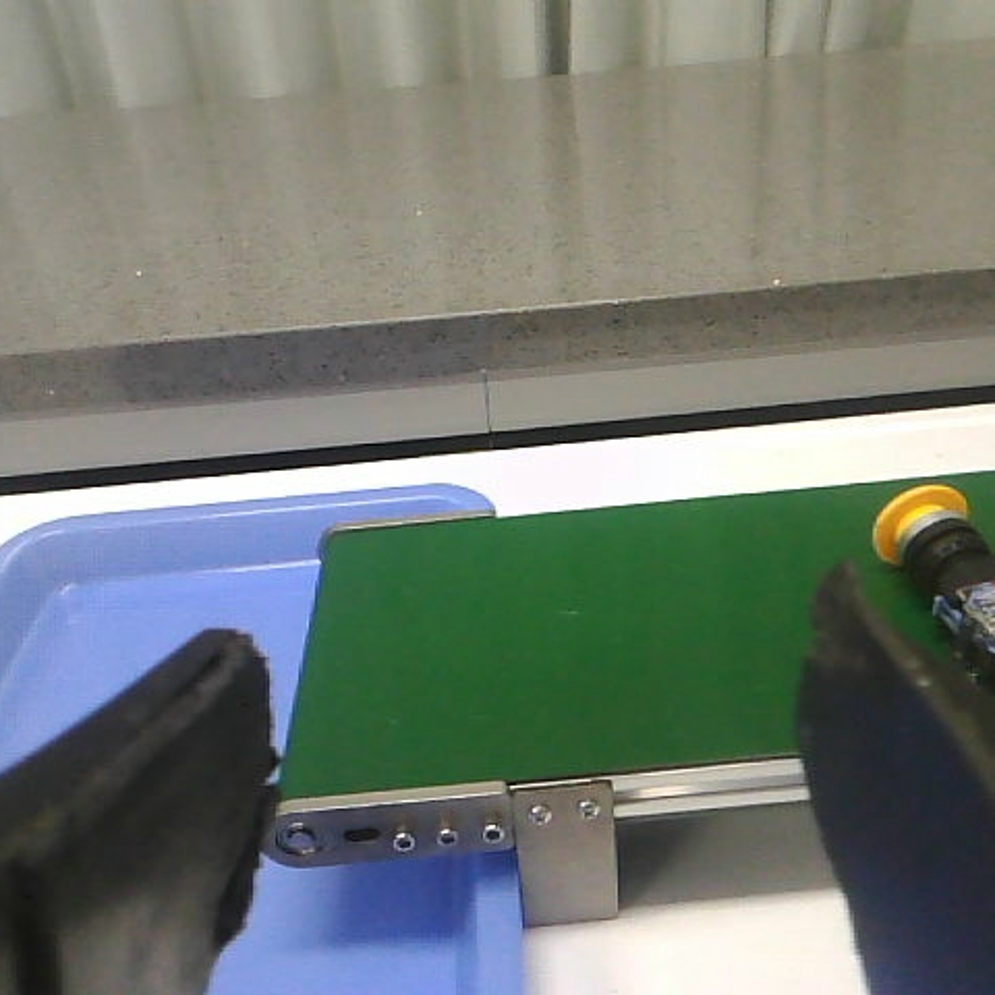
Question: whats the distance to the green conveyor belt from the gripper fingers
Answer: 10.7 inches

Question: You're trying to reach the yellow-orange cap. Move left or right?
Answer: right

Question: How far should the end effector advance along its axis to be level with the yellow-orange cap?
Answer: 10.8 inches

